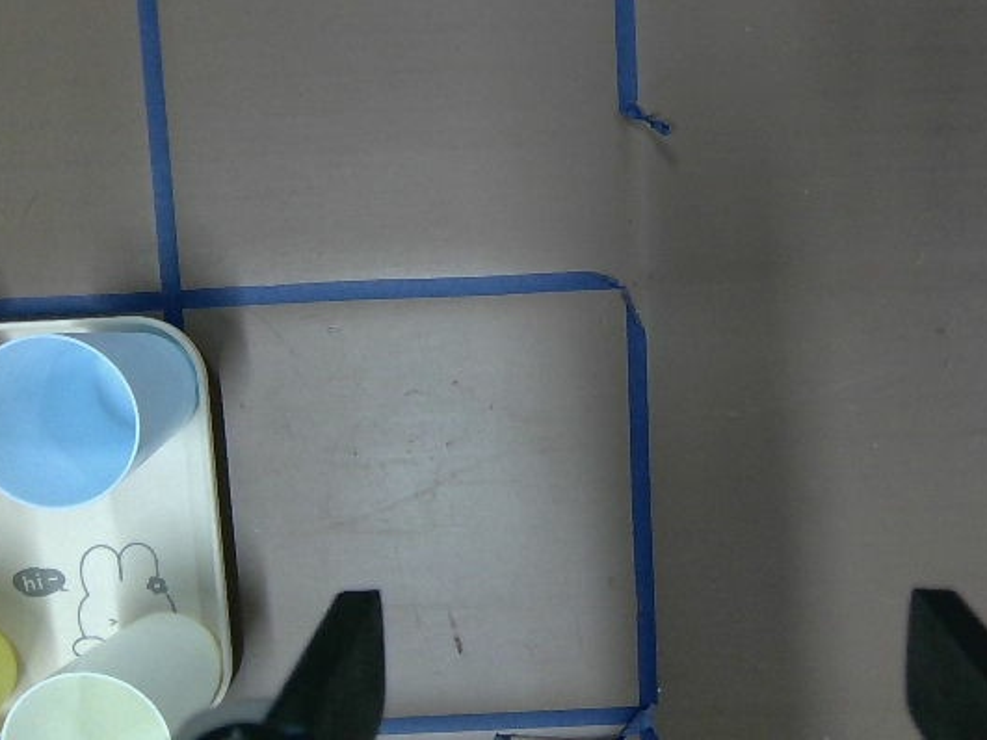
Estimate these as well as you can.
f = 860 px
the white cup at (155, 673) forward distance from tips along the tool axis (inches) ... 8.7
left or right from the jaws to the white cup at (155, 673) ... left
